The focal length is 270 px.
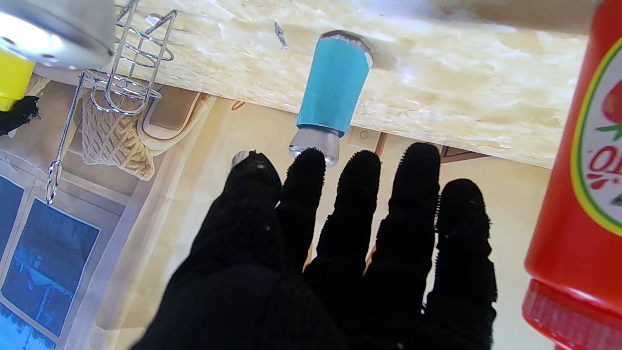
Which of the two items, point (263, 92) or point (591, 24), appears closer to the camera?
point (591, 24)

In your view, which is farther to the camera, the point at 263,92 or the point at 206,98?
the point at 206,98

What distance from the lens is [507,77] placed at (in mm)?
173

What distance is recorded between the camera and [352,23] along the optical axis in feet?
0.550

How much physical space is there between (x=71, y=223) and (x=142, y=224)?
0.564 feet

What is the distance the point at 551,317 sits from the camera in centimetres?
9.2

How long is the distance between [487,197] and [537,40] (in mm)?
280

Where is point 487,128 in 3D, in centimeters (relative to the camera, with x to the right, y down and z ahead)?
(18.2, -5.2, 26.8)

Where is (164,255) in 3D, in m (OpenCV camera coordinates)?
(-0.259, 0.137, 0.477)

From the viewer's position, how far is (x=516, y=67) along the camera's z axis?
16.1 centimetres

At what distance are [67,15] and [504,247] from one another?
450 mm

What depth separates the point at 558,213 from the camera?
3.85 inches

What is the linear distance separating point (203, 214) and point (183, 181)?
0.259 feet

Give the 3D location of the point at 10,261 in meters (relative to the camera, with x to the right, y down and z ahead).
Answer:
(-0.634, 0.174, 0.552)

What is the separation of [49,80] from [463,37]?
89.9 cm

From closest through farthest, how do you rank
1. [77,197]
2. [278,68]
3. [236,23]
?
[236,23] < [278,68] < [77,197]

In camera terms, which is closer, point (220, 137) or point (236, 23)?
point (236, 23)

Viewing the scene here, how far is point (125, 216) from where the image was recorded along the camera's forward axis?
0.512 metres

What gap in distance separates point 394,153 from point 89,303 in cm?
61.2

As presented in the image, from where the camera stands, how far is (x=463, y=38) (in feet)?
0.494

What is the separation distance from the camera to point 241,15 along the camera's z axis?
0.198 meters

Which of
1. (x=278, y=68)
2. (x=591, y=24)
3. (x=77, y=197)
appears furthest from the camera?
(x=77, y=197)

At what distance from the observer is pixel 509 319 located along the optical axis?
1.119 feet
